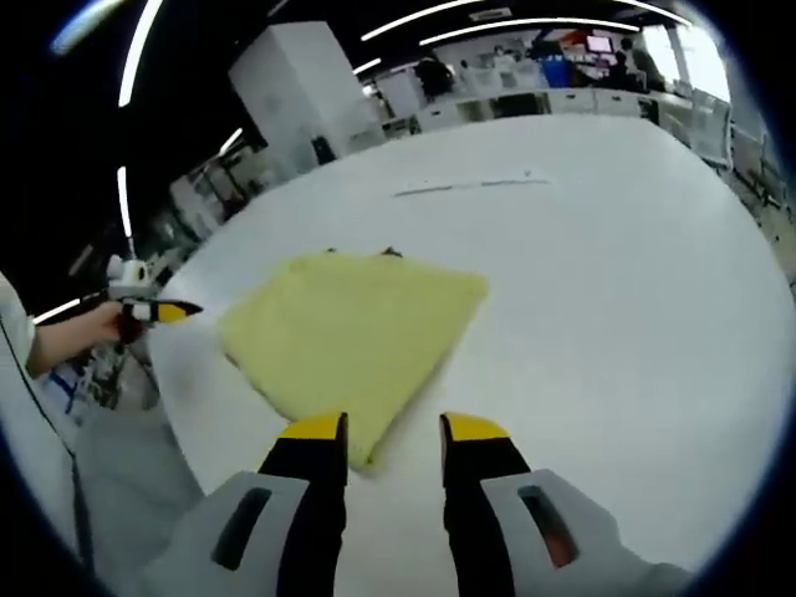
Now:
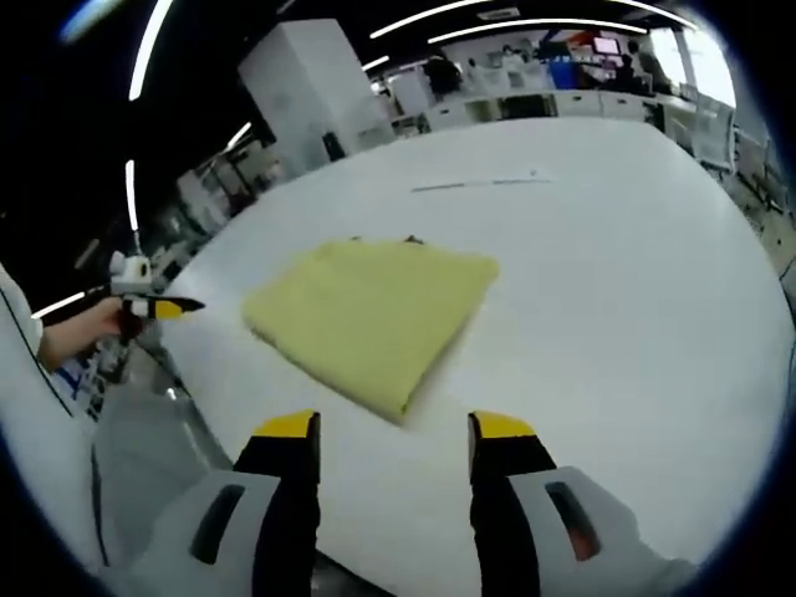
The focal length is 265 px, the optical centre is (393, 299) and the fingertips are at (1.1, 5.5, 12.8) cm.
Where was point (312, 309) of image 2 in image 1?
[282, 330]
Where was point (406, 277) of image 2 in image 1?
[382, 297]
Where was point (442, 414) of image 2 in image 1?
[426, 448]
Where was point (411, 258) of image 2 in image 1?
[389, 272]
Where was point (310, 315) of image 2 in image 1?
[278, 337]
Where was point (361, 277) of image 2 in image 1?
[334, 296]
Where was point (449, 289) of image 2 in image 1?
[430, 311]
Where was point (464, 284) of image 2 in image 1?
[448, 305]
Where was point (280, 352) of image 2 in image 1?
[247, 379]
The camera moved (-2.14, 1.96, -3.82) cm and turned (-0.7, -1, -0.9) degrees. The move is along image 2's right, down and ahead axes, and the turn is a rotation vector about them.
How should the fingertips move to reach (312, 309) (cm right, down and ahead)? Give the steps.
Same point in image 1: (282, 330)
Lens distortion: too large to triangulate
Depth ≈ 34.5 cm
Right of the camera ≈ -10.9 cm
Down from the camera ≈ 1.3 cm
From the fingertips = (right, down, depth) - fingertips = (-10.9, 1.3, 34.5) - (1.1, 5.5, 12.8) = (-12.0, -4.2, 21.7) cm
Would closing now pinch that exact spot? no
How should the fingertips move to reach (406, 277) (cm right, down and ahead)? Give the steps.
Same point in image 1: (382, 297)
Lens distortion: small
With the camera's turn undone = (382, 297) rotated by (0.7, 1, 0.9) degrees = (387, 294)
Shift in x = 387 - 406 = -19 px
Pixels from centre = 387 - 393 = -6 px
Depth = (focal length · move right - pixels from centre · move ahead) / shift = (265 · (-2.14) - (-6) · (-3.82)) / (-19) = (-567.1 - 22.92) / (-19) = -590.02 / (-19) = 31.1 cm
Right of the camera = (x - centre x) · depth / focal length = (406 - 393) · 31.1 / 265 = 1.5 cm
Down from the camera = (y - centre y) · depth / focal length = (277 - 299) · 31.1 / 265 = -2.6 cm
From the fingertips = (right, down, depth) - fingertips = (1.5, -2.6, 31.1) - (1.1, 5.5, 12.8) = (0.4, -8.1, 18.3) cm
Would closing now pinch that exact spot? no
